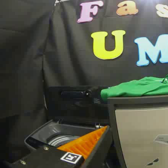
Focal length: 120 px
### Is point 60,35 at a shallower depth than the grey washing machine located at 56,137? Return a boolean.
false

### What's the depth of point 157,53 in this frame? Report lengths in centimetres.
about 87.1 cm

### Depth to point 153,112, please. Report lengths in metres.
about 0.235 m

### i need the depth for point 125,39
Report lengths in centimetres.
about 99.9 cm

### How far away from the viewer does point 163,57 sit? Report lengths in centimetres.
about 84.9 cm

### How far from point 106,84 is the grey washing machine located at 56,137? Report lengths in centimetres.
about 64.8 cm

